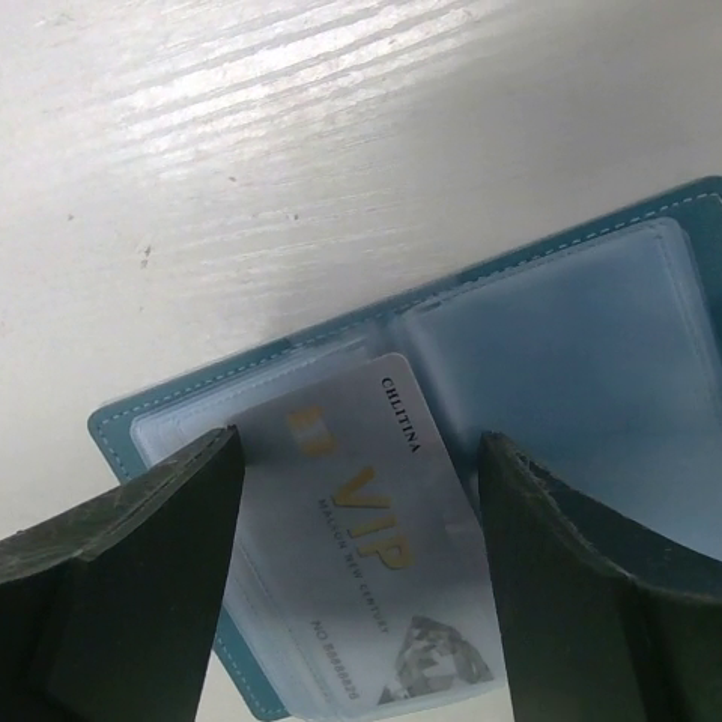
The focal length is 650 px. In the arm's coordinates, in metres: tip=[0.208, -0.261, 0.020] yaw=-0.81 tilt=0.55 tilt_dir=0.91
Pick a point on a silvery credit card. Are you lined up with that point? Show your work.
Silvery credit card: at (357, 533)
Where the gripper would land: (361, 441)
Gap right in the picture ≈ -0.002 m
Gap up in the picture ≈ -0.022 m
Picture right, in the arm's axes = (cos(yaw), sin(yaw)) = (cos(-0.81), sin(-0.81)) = (0.689, -0.724)
Picture up, in the arm's axes = (-sin(yaw), cos(yaw)) = (0.724, 0.689)
Move = gap right × picture right + gap up × picture up = -0.002 × (0.689, -0.724) + (-0.022) × (0.724, 0.689) = (-0.017, -0.014) m
New position = tip + move = (0.208, -0.261) + (-0.017, -0.014) = (0.191, -0.275) m
Distance to move = √((-0.017)² + (-0.014)²) = 0.022 m
Lined up (within 0.02 m)? 0.022 ≥ 0.02, so no
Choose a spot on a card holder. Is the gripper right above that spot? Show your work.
Card holder: at (587, 346)
Where the gripper would land: (361, 441)
Gap right in the picture ≈ 0.048 m
Gap up in the picture ≈ 0.024 m
Picture right, in the arm's axes = (cos(yaw), sin(yaw)) = (cos(-0.81), sin(-0.81)) = (0.689, -0.724)
Picture up, in the arm's axes = (-sin(yaw), cos(yaw)) = (0.724, 0.689)
Move = gap right × picture right + gap up × picture up = 0.048 × (0.689, -0.724) + 0.024 × (0.724, 0.689) = (0.050, -0.018) m
New position = tip + move = (0.208, -0.261) + (0.050, -0.018) = (0.258, -0.279) m
Distance to move = √(0.050² + (-0.018)²) = 0.053 m
Lined up (within 0.02 m)? 0.053 ≥ 0.02, so no
